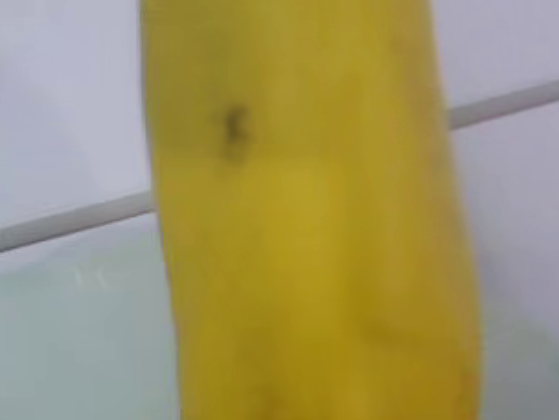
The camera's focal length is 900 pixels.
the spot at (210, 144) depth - 9.7 cm
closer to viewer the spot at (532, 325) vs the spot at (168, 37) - the spot at (168, 37)
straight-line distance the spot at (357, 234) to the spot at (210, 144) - 1.8 cm
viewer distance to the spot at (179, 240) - 10.1 cm
